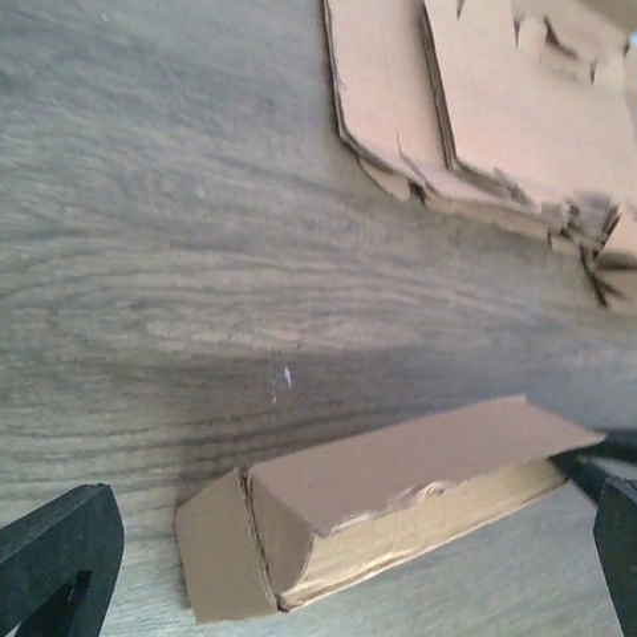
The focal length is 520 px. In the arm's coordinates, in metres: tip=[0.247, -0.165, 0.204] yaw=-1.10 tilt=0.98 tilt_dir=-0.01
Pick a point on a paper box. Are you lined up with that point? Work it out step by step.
Paper box: at (287, 531)
Going straight down, the gripper lands at: (131, 529)
Gap right in the picture ≈ 0.026 m
Gap up in the picture ≈ -0.001 m
Picture right, in the arm's axes = (cos(yaw), sin(yaw)) = (cos(-1.10), sin(-1.10)) = (0.454, -0.891)
Picture up, in the arm's axes = (-sin(yaw), cos(yaw)) = (0.891, 0.454)
Move = gap right * picture right + gap up * picture up = 0.026 * (0.454, -0.891) + (-0.001) * (0.891, 0.454) = (0.011, -0.024) m
New position = tip + move = (0.247, -0.165) + (0.011, -0.024) = (0.258, -0.189) m
Length of the move = sqrt(0.011^2 + (-0.024)^2) = 0.026 m
Lined up (within 0.02 m)? 0.026 >= 0.02, so no
